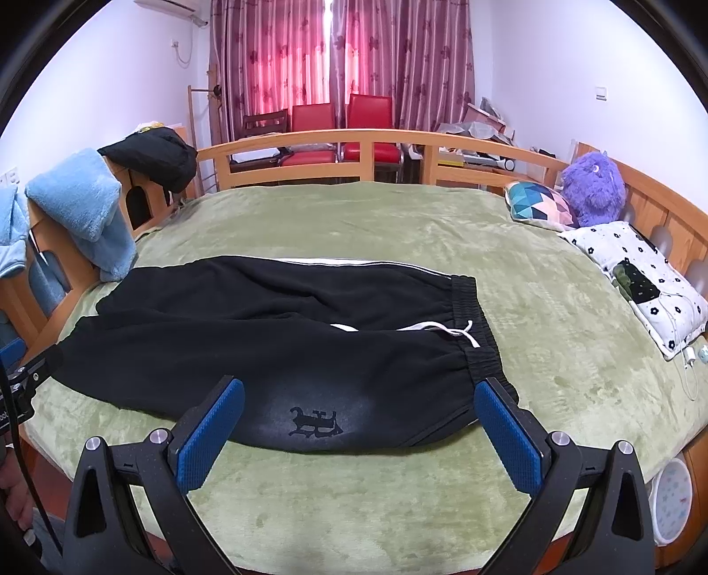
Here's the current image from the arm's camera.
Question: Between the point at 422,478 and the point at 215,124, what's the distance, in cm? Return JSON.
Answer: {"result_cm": 292.6}

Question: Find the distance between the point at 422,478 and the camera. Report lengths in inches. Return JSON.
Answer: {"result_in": 10.7}

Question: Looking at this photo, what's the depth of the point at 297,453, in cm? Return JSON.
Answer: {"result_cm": 29.7}

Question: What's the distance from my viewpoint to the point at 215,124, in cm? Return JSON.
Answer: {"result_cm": 194.7}

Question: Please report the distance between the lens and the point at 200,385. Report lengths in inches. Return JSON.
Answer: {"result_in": 13.9}

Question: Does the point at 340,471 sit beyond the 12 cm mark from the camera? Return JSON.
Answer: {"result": true}

